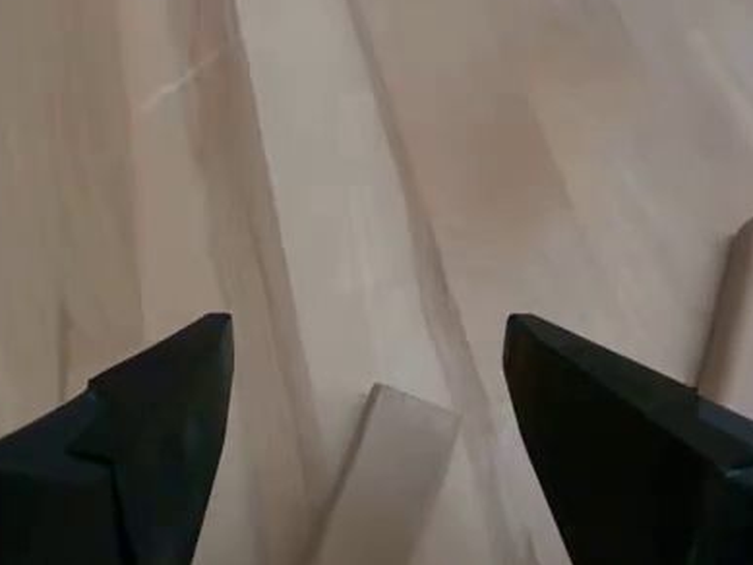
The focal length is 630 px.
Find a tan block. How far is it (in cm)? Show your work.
Position in the image: (384, 476)
Edge pixels: (341, 476), (431, 510)
Size in the image = sqrt((431 - 341)^2 + (510 - 476)^2) = 96 px
Physical size ≈ 2.5 cm
Depth = focal length * physical size / size in the image = 630 * 2.5 / 96 = 16.4 cm
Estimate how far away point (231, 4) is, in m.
0.248
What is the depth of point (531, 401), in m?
0.094
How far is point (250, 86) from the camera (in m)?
0.229
